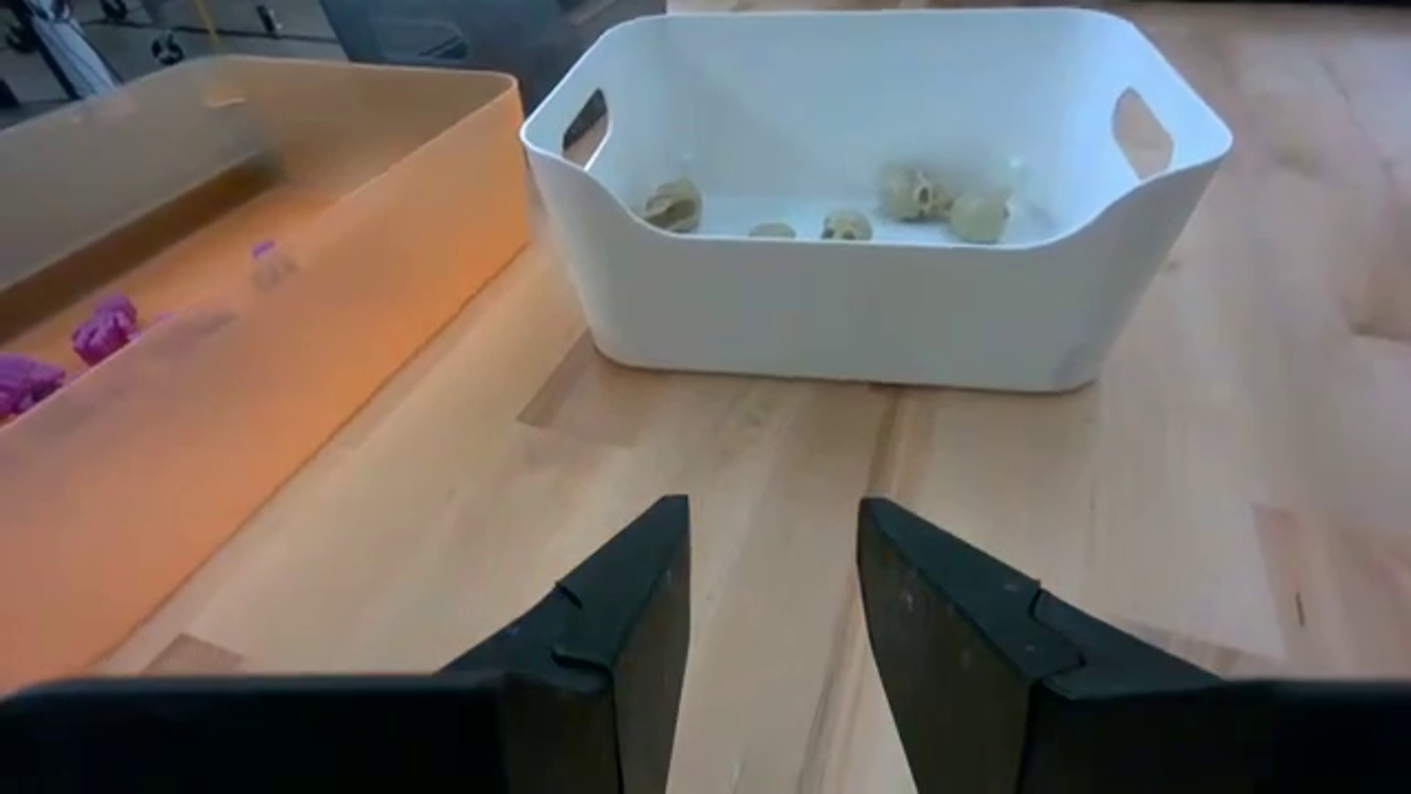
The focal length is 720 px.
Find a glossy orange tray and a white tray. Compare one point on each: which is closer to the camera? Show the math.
Glossy orange tray: at (345, 162), depth ≈ 34.8 cm
White tray: at (766, 102), depth ≈ 30.5 cm
Depths: 30.5 < 34.8
Closer to the camera: white tray
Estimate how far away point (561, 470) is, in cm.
21.9
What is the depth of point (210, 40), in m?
3.583
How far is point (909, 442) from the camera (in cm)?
21.9
